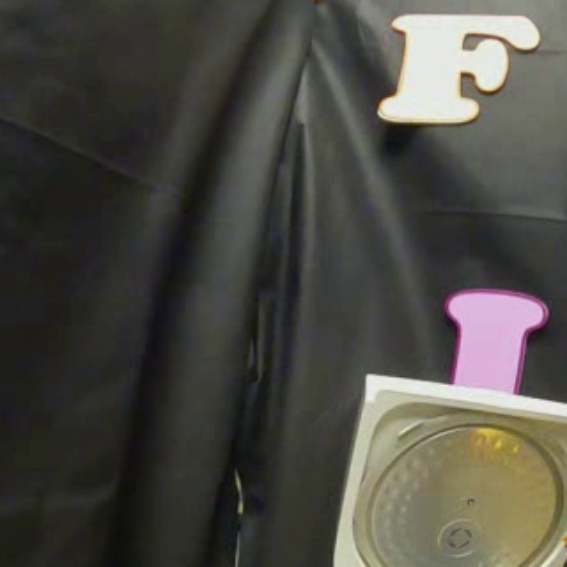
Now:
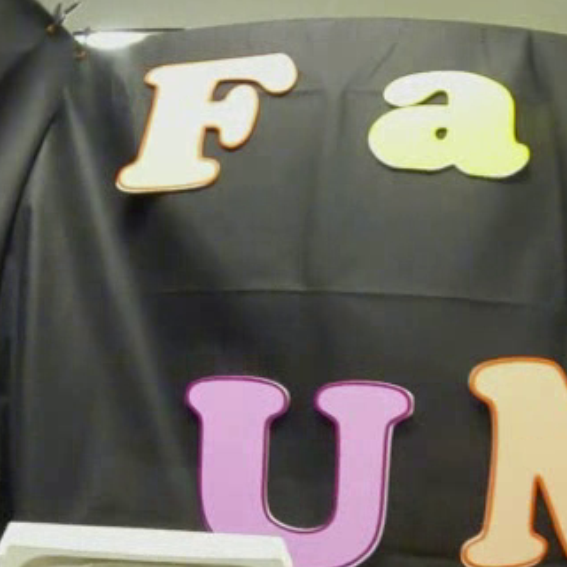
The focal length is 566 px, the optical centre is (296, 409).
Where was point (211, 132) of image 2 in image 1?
[467, 76]
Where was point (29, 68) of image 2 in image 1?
[283, 3]
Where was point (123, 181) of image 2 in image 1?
[384, 111]
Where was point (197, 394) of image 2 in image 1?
[458, 304]
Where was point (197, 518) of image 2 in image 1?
hidden
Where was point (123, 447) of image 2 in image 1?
[385, 347]
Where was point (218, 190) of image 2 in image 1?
[479, 127]
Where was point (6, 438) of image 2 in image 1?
[271, 331]
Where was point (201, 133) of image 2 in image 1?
[457, 77]
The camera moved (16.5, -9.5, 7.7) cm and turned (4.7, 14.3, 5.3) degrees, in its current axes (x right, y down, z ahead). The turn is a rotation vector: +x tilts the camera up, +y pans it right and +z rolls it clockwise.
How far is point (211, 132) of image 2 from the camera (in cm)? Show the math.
Match in image 1: (467, 76)
Lens distortion: too large to triangulate
Estimated depth ≈ 80.8 cm
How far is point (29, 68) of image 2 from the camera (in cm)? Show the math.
Match in image 1: (283, 3)
Lens distortion: too large to triangulate
Estimated depth ≈ 75.1 cm
